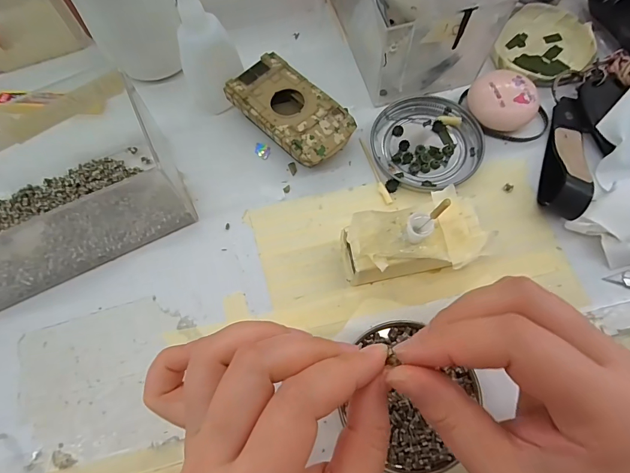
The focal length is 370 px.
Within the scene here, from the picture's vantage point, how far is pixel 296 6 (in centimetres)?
34.4

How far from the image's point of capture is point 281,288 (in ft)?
0.808

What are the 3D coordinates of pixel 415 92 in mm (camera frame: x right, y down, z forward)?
(80, -114, 299)

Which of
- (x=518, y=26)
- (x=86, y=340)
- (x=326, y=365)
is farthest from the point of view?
(x=518, y=26)

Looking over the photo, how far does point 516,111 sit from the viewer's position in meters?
0.264

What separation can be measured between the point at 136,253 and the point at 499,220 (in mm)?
253

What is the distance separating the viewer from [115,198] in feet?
0.868

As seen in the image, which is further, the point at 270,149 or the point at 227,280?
the point at 270,149

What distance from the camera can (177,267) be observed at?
0.839 ft

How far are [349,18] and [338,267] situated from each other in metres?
0.228

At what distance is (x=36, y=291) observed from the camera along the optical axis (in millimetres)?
246

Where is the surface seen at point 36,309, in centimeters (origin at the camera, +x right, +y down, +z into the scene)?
(-18.7, 4.9, 24.9)

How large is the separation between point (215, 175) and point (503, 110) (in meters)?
0.213

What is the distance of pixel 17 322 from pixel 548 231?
36.0 cm

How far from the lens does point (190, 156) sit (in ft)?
0.949

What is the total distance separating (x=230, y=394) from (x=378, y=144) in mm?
211

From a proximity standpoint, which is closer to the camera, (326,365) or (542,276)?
(326,365)

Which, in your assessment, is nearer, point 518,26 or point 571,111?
point 571,111

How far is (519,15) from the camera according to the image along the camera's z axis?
12.60 inches

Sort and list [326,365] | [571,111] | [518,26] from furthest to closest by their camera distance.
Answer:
[518,26], [571,111], [326,365]

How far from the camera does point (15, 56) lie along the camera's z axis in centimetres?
31.7

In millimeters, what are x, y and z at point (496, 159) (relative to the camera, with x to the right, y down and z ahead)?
(133, -57, 276)

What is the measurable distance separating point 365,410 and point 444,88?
0.256 meters
